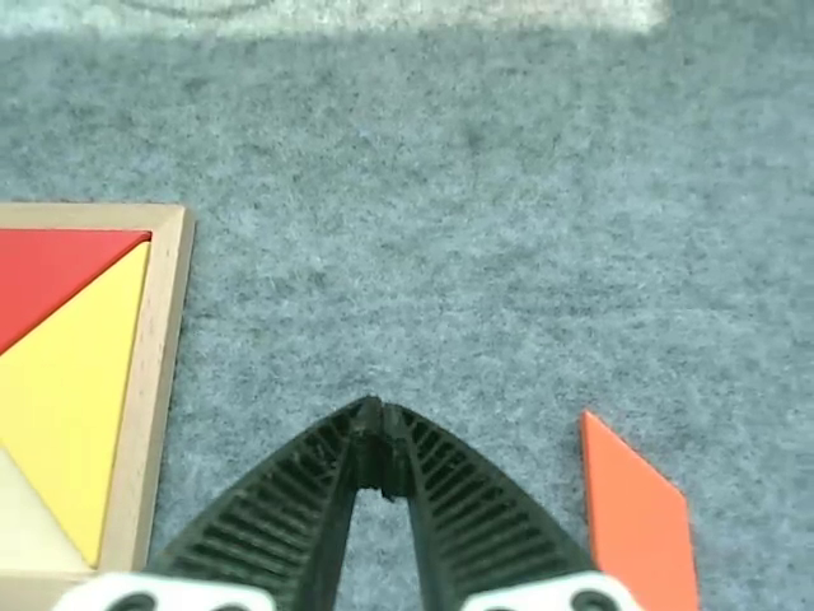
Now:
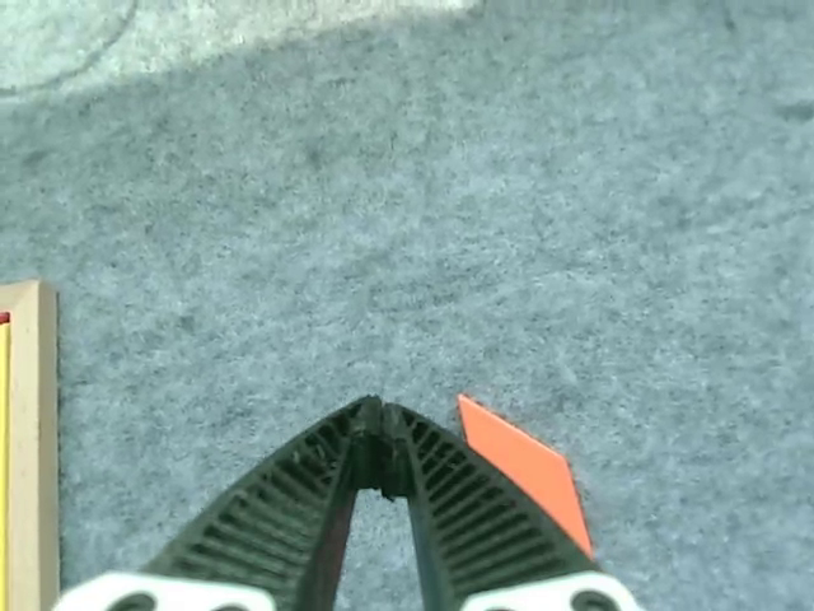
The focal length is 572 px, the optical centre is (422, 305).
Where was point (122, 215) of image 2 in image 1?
[272, 159]
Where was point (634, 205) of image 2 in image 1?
[790, 258]
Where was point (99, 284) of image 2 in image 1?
[239, 222]
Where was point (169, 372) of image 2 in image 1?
[294, 324]
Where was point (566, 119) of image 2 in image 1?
[735, 156]
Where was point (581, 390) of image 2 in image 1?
[707, 432]
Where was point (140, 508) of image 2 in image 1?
[245, 452]
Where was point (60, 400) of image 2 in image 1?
[182, 328]
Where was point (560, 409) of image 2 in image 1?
[681, 447]
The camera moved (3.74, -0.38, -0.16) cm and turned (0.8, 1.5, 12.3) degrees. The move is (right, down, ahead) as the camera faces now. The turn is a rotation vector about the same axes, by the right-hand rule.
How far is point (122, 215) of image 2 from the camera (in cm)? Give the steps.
Match in image 1: (272, 159)
Lens distortion: small
Without the rotation = (272, 159) rotated by (-0.8, -1.5, -12.3) degrees = (229, 203)
Shift in x = 229 - 122 = 107 px
Pixels from centre = 229 - 422 = -193 px
Depth = (focal length × move right - pixels from centre × move ahead) / shift = (572 × 3.74 - (-193) × (-0.16)) / 107 = (2139.28 - 30.88) / 107 = 2108.4 / 107 = 19.7 cm
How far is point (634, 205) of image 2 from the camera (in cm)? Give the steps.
Match in image 1: (790, 258)
Lens distortion: small
Without the rotation = (790, 258) rotated by (-0.8, -1.5, -12.3) degrees = (751, 192)
Shift in x = 751 - 634 = 117 px
Pixels from centre = 751 - 422 = 329 px
Depth = (focal length × move right - pixels from centre × move ahead) / shift = (572 × 3.74 - 329 × (-0.16)) / 117 = (2139.28 - (-52.64)) / 117 = 2191.92 / 117 = 18.7 cm
